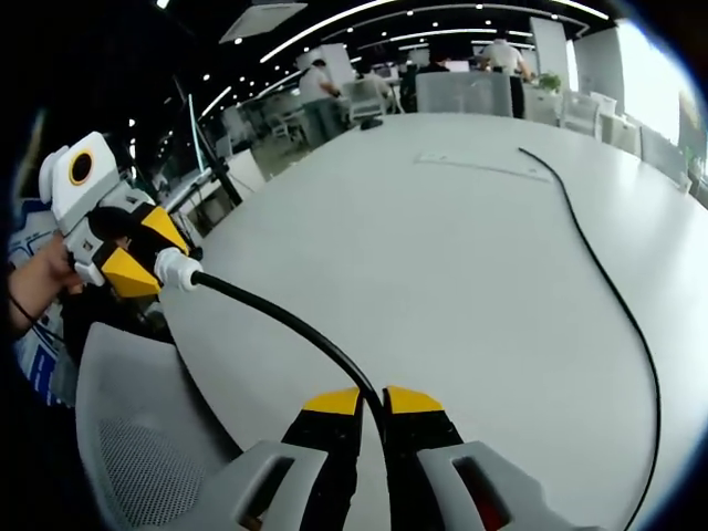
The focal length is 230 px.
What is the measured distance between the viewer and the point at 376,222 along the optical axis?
341mm

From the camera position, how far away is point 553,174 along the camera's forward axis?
1.069 feet

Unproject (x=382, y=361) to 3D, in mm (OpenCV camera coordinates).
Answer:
(16, 77, 198)

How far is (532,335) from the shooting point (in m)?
0.168

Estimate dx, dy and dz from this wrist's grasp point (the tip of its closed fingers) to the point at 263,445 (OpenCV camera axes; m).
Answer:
(-0.034, -0.012, -0.075)

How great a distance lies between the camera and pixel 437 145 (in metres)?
0.517

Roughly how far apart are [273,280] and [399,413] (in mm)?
280

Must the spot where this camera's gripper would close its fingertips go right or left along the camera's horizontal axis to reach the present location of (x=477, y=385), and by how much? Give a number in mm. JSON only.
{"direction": "right", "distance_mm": 87}

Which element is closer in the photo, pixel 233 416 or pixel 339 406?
pixel 339 406

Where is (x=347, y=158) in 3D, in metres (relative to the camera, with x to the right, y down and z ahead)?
(-0.046, -0.320, 0.589)

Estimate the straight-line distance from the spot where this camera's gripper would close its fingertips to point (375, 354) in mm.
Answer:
80

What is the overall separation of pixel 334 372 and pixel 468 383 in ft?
0.389

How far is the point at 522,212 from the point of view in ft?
0.904

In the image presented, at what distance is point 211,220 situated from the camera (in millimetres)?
2096

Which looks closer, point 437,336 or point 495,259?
point 437,336

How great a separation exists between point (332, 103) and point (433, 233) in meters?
3.394

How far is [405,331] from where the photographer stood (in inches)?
8.35

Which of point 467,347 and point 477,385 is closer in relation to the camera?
point 477,385

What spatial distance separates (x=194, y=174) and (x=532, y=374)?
0.818m

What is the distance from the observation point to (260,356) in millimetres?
232

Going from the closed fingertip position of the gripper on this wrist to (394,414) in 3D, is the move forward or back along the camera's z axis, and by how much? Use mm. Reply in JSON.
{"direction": "back", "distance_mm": 47}

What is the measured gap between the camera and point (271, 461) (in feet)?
0.146

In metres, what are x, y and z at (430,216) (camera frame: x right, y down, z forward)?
(0.095, -0.084, 0.319)

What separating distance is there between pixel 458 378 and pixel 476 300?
0.082m

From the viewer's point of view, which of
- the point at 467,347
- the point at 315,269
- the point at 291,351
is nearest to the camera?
the point at 467,347

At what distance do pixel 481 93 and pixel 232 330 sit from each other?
117.3 cm

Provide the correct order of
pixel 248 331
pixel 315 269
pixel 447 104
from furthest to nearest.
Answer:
pixel 447 104, pixel 315 269, pixel 248 331
